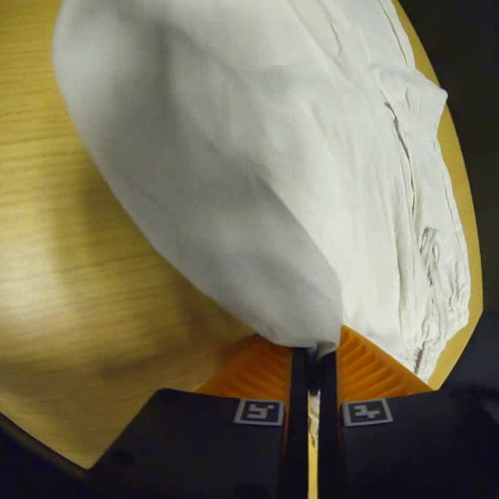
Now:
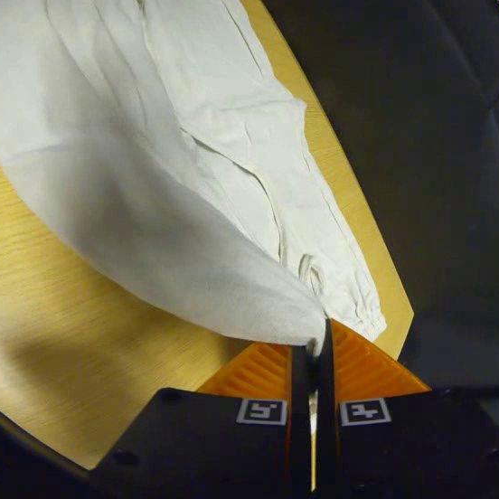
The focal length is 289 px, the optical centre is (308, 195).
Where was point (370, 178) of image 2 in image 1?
[480, 176]
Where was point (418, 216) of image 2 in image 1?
out of view
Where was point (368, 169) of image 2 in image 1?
[481, 167]
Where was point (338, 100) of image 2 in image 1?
[466, 100]
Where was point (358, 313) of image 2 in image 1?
[451, 301]
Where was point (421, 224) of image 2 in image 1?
out of view
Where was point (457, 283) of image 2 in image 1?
out of view
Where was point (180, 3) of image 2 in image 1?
out of view
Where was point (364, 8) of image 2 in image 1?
out of view
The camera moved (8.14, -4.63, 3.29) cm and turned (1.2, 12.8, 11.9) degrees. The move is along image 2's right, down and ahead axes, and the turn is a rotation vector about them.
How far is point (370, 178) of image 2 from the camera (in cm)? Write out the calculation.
In image 1: (480, 176)
Lens distortion: too large to triangulate
Estimated depth ≈ 45.9 cm
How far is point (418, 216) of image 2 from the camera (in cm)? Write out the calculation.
In image 1: out of view, so can't triangulate
Estimated depth ≈ 42.9 cm
